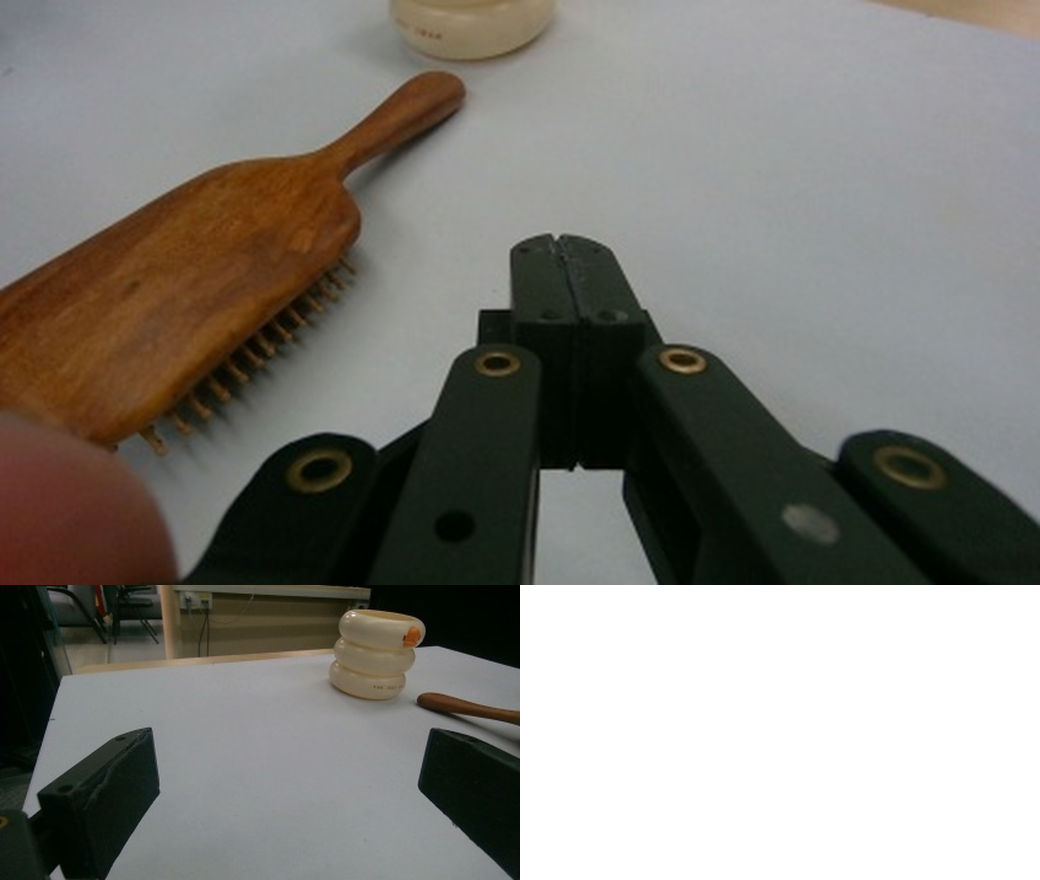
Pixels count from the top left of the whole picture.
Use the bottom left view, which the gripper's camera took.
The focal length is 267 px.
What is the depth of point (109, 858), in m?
0.065
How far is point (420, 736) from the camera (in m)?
0.283
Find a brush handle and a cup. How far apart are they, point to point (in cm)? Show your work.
Brush handle: at (470, 708), depth ≈ 30.9 cm
Cup: at (373, 653), depth ≈ 32.1 cm
Offset in the image plane ≈ 12.8 cm
Depth offset = 32.1 − 30.9 = 1.2 cm
Distance = √(offset in the image plane² + depth offset²) = √(12.8² + 1.2²) = 12.9 cm
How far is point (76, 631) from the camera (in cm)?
333.8
